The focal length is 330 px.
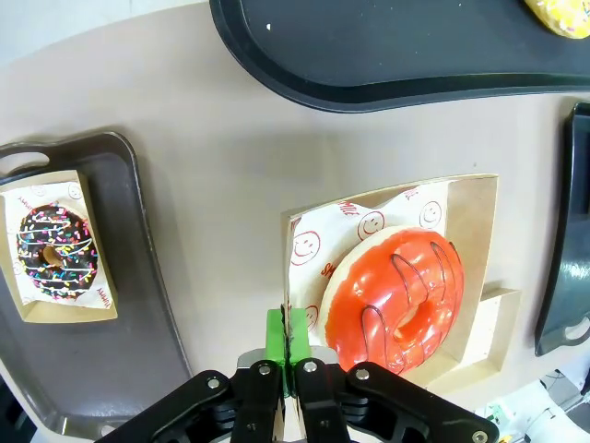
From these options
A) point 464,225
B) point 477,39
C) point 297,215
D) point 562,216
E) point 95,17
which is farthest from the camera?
point 562,216

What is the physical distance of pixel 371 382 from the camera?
0.302ft

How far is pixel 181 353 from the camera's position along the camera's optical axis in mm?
334

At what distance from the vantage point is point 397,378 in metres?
0.092

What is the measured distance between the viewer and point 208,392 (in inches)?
3.48

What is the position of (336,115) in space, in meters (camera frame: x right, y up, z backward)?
(0.038, 0.098, -0.286)

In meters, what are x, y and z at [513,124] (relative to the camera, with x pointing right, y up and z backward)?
(0.247, 0.114, -0.307)

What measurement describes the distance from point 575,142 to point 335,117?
0.340 meters

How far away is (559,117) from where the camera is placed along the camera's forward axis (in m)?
0.311

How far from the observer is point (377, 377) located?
0.094 m

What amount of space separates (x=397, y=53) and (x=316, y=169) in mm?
131

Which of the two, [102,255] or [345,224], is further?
[102,255]

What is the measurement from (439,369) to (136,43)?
360mm

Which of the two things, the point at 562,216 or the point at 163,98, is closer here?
the point at 163,98

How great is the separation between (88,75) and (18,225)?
15.7 centimetres

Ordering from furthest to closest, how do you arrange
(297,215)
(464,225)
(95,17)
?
1. (95,17)
2. (464,225)
3. (297,215)

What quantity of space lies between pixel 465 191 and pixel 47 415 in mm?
585

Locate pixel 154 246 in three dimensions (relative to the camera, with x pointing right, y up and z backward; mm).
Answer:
(-132, -20, -298)

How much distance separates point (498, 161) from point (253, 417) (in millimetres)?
359

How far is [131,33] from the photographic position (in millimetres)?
240

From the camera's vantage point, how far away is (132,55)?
24.7 cm

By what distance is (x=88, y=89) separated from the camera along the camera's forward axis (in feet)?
0.815
